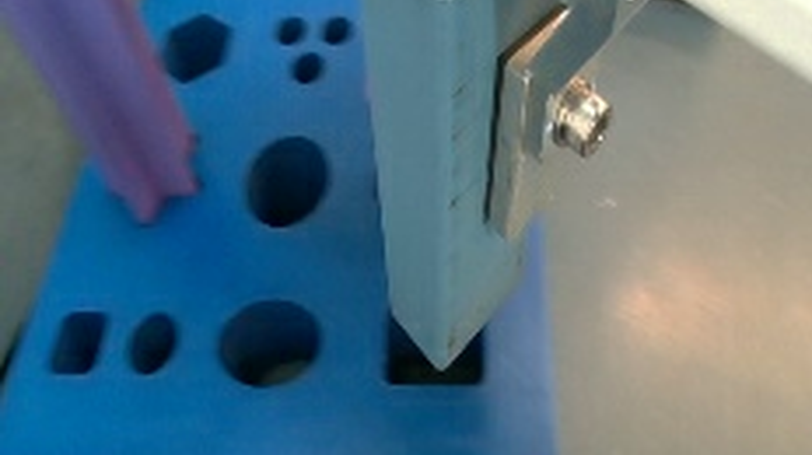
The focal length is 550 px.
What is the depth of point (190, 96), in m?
0.295
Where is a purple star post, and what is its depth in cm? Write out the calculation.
Pixel: (68, 1)
Opposite edges: (39, 72), (141, 28)
Size in the image = √((141 − 39)² + (72 − 28)²) = 111 px
True size ≈ 4.3 cm
Depth = focal length × true size / size in the image = 550 × 4.3 / 111 = 21.3 cm
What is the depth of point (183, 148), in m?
0.272
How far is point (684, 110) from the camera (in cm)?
35.3
